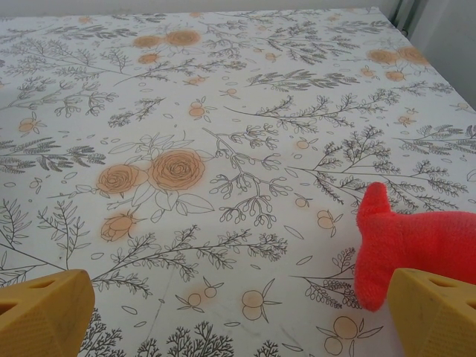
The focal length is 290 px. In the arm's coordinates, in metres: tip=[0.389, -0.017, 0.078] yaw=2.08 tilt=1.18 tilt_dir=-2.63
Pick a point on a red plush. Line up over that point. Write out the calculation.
Red plush: at (416, 246)
Going straight down, the gripper lands at: (240, 335)
Offset right in the picture ≈ 0.081 m
Offset up in the picture ≈ 0.028 m
Picture right, in the arm's axes = (cos(yaw), sin(yaw)) = (cos(2.08), sin(2.08)) = (-0.487, 0.873)
Picture up, in the arm's axes = (-sin(yaw), cos(yaw)) = (-0.873, -0.487)
Move = offset right · picture right + offset up · picture up = 0.081 · (-0.487, 0.873) + 0.028 · (-0.873, -0.487) = (-0.064, 0.057) m
Goal = tip + move = (0.389, -0.017) + (-0.064, 0.057) = (0.325, 0.040) m
Length of the move = √((-0.064)² + 0.057²) = 0.086 m
Lined up to begin with (within 0.02 m)? 0.086 ≥ 0.02, so no
